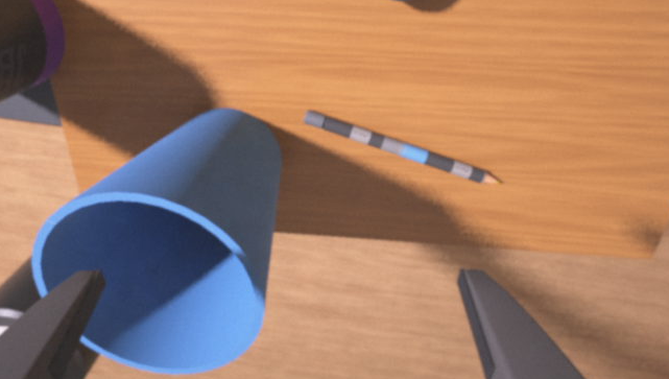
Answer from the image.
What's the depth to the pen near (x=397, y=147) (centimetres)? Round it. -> around 24 cm
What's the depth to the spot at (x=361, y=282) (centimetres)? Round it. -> around 122 cm
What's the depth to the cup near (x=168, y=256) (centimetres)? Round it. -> around 22 cm
